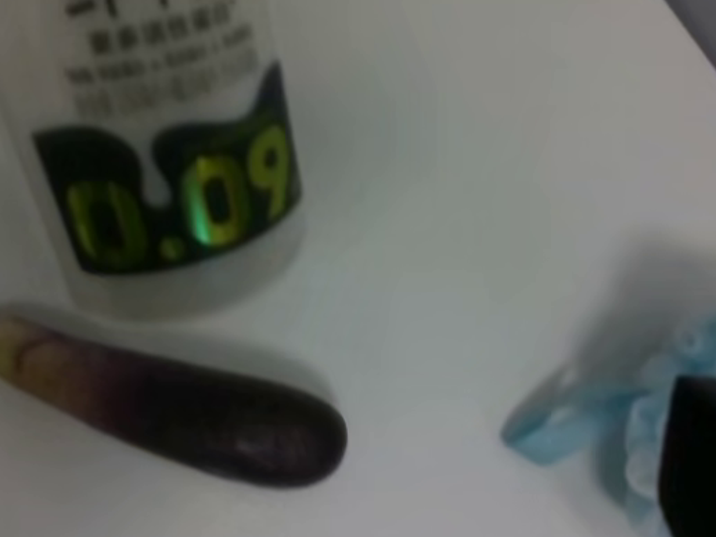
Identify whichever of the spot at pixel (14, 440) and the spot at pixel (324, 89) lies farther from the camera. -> spot at pixel (324, 89)
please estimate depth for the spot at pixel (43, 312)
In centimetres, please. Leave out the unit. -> 36.3
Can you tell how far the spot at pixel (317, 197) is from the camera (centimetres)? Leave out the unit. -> 40.4
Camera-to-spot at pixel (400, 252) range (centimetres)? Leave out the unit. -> 40.6
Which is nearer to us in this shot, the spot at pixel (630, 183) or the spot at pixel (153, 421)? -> spot at pixel (153, 421)
